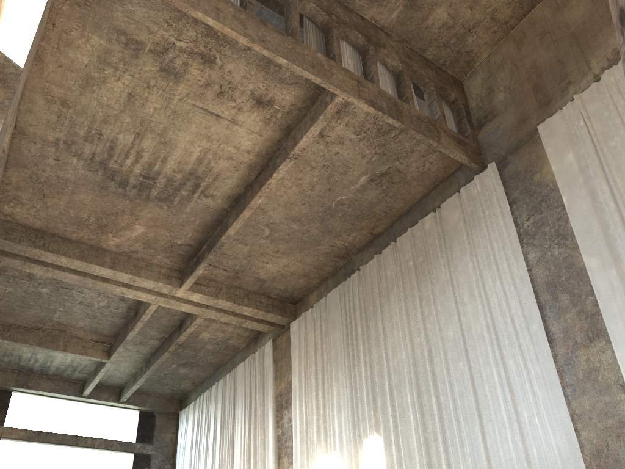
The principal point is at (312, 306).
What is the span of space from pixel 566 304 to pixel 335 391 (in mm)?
6079

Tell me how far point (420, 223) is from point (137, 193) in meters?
6.29

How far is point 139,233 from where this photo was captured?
42.8 ft

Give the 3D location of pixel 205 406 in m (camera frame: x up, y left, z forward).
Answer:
(-3.69, 3.99, 19.96)

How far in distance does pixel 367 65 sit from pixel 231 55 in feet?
8.95

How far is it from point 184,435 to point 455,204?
48.0 ft

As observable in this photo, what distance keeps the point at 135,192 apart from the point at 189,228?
1.60m

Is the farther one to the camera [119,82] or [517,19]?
[517,19]

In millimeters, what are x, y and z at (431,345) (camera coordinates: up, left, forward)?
(-779, -2391, 10749)

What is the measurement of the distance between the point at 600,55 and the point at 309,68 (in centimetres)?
503

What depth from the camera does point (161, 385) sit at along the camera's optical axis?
21359 mm

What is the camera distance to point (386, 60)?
431 inches

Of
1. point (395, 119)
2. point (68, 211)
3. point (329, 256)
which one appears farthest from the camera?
point (329, 256)

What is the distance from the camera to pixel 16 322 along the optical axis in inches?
653

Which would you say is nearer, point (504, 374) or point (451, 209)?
point (504, 374)

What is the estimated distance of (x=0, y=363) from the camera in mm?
19066

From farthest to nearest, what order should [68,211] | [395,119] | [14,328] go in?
[14,328]
[68,211]
[395,119]

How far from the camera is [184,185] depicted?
11.7 m

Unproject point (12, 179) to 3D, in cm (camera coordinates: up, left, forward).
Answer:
(270, 633, 1132)

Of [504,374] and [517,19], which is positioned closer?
[504,374]

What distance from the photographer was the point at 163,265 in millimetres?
14270

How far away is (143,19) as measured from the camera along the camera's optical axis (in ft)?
27.7

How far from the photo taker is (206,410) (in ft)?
64.5
